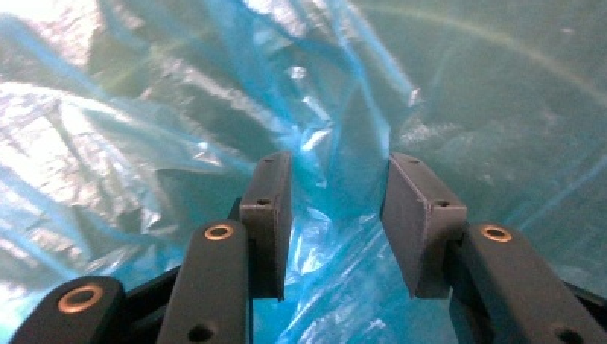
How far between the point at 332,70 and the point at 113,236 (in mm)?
108

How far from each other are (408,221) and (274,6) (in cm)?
8.0

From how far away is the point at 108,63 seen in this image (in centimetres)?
11.7

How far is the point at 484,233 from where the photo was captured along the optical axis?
2.74 inches

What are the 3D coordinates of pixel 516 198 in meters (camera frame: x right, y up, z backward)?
(0.092, -0.012, -0.141)

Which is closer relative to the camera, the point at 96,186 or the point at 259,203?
the point at 259,203

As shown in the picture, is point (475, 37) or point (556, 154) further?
point (556, 154)

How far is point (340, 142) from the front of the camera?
0.381ft

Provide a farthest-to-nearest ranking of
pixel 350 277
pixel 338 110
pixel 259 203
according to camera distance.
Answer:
pixel 350 277
pixel 338 110
pixel 259 203

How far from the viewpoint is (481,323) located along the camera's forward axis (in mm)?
64

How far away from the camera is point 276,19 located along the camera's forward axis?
0.356ft

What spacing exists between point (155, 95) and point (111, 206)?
0.049 m

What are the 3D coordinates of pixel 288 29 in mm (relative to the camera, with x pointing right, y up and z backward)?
(-5, 47, -109)

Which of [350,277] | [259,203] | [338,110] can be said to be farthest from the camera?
[350,277]

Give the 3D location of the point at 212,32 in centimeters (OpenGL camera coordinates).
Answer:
(-3.1, 4.8, -11.2)

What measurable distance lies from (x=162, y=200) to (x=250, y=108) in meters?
0.050

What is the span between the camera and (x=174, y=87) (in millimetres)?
116

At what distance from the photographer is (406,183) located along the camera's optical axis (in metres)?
0.086

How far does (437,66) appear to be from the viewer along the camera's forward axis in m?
0.116

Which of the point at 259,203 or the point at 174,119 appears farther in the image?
the point at 174,119

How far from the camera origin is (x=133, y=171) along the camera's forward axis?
0.126 metres

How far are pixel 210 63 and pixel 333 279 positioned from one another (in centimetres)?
9.6
